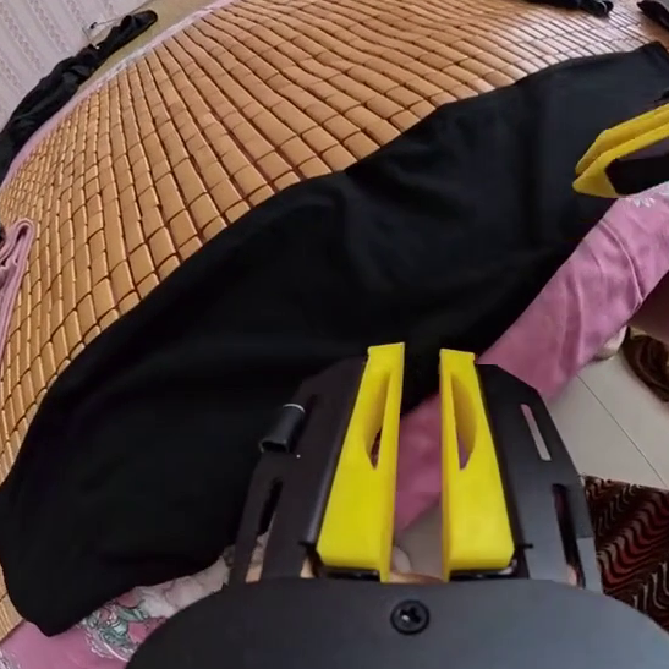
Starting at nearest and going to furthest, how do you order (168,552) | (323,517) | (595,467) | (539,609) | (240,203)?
1. (539,609)
2. (323,517)
3. (168,552)
4. (240,203)
5. (595,467)

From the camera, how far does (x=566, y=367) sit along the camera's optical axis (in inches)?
8.81

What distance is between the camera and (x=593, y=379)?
661mm

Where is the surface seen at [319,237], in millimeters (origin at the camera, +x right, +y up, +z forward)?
(-13, 73, 260)

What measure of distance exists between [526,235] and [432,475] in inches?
7.49

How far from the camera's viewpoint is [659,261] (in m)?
0.220

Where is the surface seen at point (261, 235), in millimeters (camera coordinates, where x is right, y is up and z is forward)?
(-59, 76, 265)

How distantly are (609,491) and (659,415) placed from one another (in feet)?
1.353

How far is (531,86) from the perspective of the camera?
266 millimetres

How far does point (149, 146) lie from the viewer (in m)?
0.418

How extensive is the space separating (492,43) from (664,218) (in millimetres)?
329

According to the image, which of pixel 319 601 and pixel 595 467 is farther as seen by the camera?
pixel 595 467

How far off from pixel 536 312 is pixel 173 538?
309 mm

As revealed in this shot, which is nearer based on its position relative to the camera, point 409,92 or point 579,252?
point 579,252

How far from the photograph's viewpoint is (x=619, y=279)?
0.703 ft

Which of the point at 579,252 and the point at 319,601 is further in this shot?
the point at 579,252

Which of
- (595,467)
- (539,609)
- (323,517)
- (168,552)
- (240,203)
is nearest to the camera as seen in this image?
(539,609)

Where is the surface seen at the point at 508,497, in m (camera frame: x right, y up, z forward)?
(0.037, -0.036, 0.064)

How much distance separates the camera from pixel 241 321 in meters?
0.256

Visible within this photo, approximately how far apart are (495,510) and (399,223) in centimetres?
22.7

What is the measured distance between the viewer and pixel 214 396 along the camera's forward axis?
0.803 ft

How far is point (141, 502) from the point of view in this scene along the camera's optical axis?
22.6 cm

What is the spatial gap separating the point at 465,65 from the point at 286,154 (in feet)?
0.801
